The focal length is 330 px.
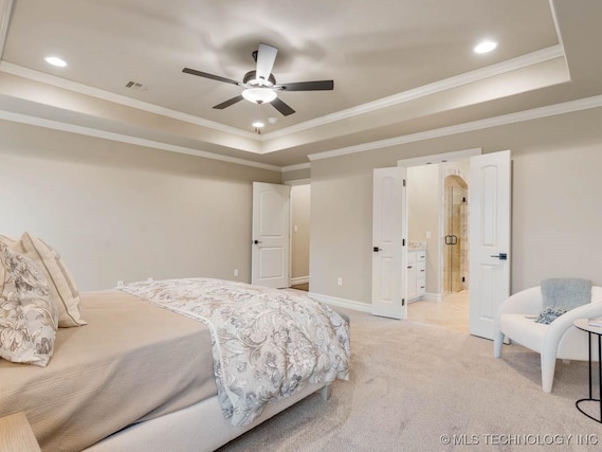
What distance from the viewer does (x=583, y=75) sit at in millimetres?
2792

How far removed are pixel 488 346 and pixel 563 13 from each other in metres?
2.96

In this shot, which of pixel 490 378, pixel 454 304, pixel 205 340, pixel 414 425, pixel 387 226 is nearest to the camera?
pixel 205 340

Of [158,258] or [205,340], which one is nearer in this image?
[205,340]

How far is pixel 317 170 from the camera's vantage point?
562cm

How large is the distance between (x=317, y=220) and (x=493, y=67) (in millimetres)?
3207

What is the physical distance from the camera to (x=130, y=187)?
4.61m

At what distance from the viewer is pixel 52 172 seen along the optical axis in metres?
3.95

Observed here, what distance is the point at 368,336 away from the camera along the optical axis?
3753mm

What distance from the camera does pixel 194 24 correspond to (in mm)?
2544

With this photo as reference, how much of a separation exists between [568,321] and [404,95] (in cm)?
269

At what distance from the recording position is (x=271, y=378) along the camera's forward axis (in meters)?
1.71

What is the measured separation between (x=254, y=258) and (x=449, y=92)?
408 cm

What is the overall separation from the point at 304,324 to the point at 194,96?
10.2 feet

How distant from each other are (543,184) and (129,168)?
16.8 ft

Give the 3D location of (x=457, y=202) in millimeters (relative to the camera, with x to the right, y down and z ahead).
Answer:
(3316, -494, 7034)

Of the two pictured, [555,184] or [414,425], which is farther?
[555,184]

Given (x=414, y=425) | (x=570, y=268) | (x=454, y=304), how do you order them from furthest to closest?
(x=454, y=304) > (x=570, y=268) > (x=414, y=425)

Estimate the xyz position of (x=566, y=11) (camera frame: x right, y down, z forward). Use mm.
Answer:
(1571, -1272, 1980)

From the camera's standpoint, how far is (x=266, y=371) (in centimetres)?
171

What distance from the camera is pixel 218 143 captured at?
196 inches

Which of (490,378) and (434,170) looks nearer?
(490,378)

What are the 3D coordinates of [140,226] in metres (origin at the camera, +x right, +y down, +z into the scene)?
(-2.33, 0.00, 4.68)
